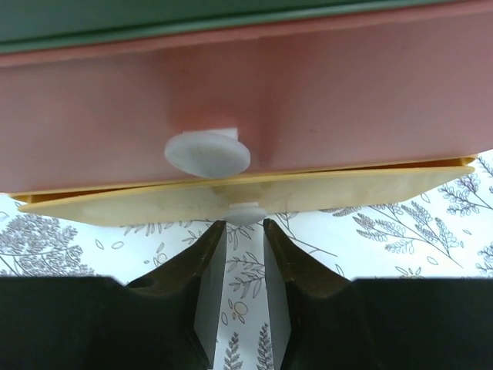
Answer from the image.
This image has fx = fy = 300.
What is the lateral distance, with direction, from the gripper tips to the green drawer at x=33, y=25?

left 3.8 cm

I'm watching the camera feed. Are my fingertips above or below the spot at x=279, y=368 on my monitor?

above

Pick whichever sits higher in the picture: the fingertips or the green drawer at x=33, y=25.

the green drawer at x=33, y=25

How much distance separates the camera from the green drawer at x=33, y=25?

5.5 cm

